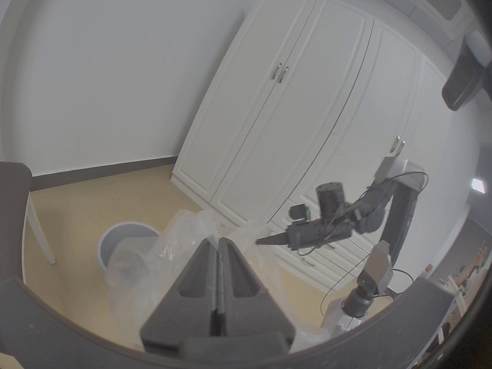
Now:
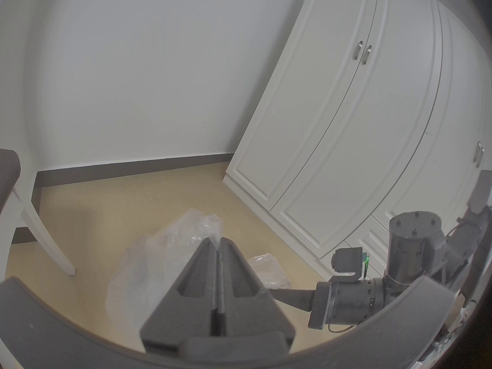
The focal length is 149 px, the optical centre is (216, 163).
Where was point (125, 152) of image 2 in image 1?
[85, 159]
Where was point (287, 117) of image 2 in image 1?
[217, 126]
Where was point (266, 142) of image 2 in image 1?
[202, 146]
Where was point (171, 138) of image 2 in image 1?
[124, 146]
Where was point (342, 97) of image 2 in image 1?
[260, 109]
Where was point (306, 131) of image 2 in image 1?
[231, 136]
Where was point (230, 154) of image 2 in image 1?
[174, 157]
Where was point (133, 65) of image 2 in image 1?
[92, 87]
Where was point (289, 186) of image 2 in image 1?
[222, 180]
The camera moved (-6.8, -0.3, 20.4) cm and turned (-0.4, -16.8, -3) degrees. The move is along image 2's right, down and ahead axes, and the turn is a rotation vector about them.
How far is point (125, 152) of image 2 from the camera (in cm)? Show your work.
Same point in image 1: (85, 159)
Lens distortion: too large to triangulate
Estimated depth ≈ 68.0 cm
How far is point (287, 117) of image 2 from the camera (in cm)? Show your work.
Same point in image 1: (217, 126)
Lens distortion: too large to triangulate
Estimated depth ≈ 70.9 cm
